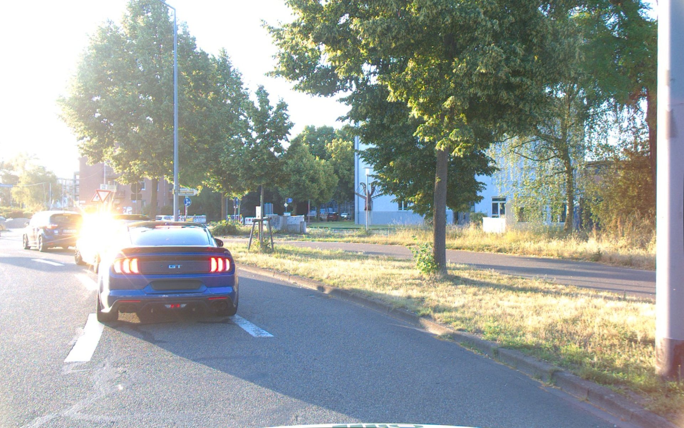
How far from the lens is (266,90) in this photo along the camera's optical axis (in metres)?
21.4

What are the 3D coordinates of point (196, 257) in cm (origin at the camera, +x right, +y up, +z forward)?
(-195, -58, 741)

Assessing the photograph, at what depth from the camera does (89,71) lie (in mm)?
24558

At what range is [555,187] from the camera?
89.2ft

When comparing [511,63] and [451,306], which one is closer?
[451,306]

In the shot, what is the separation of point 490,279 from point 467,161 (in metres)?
12.9

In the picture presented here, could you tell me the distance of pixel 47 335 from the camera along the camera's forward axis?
666 cm

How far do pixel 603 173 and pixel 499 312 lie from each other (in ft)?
74.2

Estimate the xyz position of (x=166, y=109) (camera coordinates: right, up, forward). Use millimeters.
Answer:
(-7916, 4188, 25073)

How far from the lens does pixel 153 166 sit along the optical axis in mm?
24990

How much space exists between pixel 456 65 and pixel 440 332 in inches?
175

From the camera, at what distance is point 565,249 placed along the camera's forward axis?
17655 millimetres

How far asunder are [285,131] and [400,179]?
8228mm

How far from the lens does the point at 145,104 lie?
24699mm

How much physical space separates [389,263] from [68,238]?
47.5 feet

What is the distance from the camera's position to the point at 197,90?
27917 millimetres

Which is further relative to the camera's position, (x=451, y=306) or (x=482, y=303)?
(x=482, y=303)

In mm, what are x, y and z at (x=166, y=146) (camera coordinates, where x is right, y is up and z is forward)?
(-7951, 2675, 25207)

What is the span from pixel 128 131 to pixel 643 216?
23.3 meters

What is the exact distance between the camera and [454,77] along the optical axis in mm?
10118

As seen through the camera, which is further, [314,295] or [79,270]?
[79,270]

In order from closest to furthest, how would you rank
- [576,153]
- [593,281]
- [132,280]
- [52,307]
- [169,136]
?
[132,280]
[52,307]
[593,281]
[169,136]
[576,153]

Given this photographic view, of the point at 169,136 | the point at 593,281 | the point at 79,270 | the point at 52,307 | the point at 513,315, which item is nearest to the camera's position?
the point at 513,315
